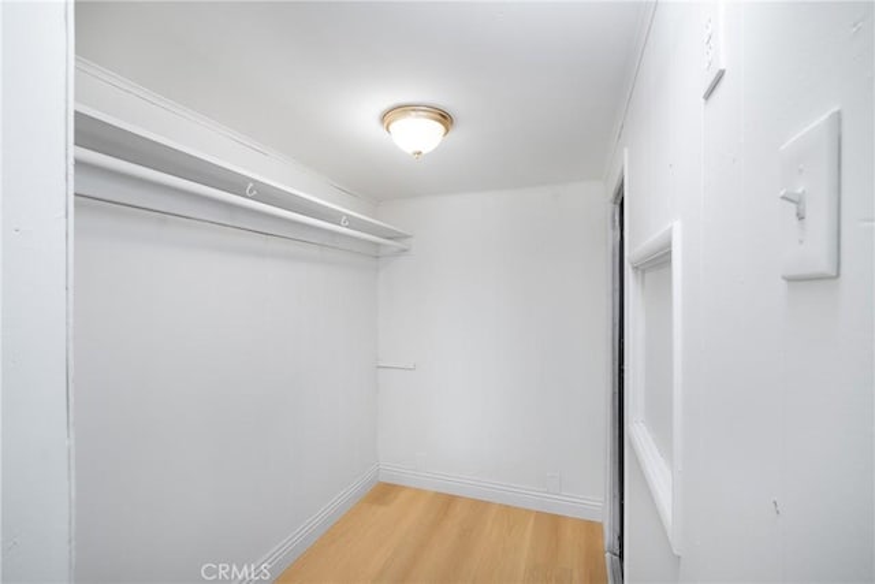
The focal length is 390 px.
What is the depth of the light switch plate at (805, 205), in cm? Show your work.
Edges: (812, 123), (811, 280)
Actual size ≈ 13.7 cm
Size in pixels = √((812 − 811)² + (280 − 123)²) = 157 px
Distance from the camera = focal length × actual size ÷ size in pixels = 390 × 13.7 ÷ 157 = 34.0 cm
